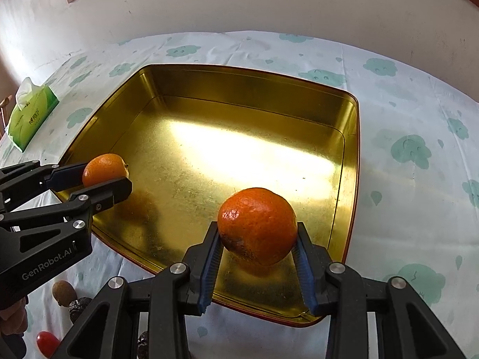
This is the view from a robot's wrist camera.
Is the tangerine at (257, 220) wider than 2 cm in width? yes
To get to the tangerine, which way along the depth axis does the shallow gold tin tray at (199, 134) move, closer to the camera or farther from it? closer
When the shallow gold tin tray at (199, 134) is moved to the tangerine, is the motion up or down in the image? down
